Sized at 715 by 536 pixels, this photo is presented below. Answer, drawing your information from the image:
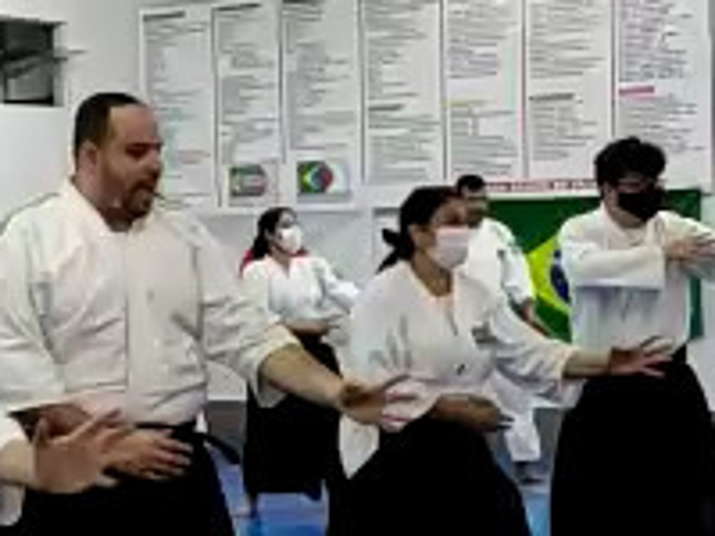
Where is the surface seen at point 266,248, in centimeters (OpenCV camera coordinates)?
(-48, -10, 944)

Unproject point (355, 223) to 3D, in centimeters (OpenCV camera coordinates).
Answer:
(-2, -28, 1127)

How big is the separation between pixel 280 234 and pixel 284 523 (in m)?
1.66

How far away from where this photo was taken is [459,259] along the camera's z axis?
4600 millimetres

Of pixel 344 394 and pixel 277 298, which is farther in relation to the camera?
pixel 277 298

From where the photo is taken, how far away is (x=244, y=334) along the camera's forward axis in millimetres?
3786

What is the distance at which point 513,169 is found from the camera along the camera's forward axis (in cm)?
1070

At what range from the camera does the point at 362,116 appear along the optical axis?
1123cm

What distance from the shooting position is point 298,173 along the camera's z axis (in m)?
11.5

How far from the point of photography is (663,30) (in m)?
10.3

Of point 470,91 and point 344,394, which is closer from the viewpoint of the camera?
point 344,394

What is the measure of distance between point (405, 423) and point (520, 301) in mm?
5019

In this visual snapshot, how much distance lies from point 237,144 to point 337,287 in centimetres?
243

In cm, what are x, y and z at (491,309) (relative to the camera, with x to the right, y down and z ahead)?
(34, 11, 475)

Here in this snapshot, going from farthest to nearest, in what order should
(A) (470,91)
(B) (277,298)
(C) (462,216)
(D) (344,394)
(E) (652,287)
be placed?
1. (A) (470,91)
2. (B) (277,298)
3. (E) (652,287)
4. (C) (462,216)
5. (D) (344,394)

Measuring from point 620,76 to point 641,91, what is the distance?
0.47 feet

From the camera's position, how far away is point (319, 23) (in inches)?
448

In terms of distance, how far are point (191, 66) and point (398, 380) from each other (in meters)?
8.03

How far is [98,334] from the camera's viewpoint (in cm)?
362

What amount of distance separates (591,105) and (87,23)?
11.6ft

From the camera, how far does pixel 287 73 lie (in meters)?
11.5

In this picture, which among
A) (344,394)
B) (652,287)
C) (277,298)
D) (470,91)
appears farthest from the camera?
(470,91)
